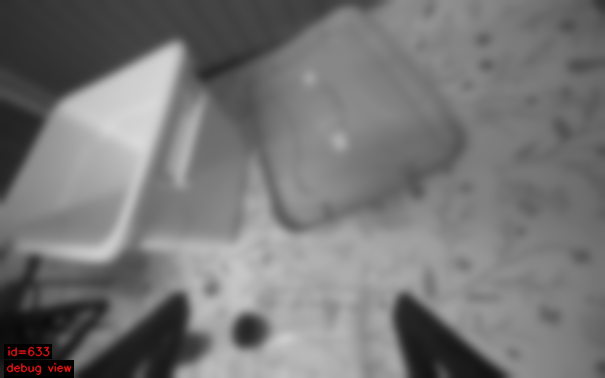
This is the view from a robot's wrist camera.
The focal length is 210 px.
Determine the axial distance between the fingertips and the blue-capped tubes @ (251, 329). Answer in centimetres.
0.7 cm
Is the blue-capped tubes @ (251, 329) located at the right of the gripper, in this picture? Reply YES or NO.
NO
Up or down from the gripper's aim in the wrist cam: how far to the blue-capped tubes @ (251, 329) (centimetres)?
Down: 2.8 cm
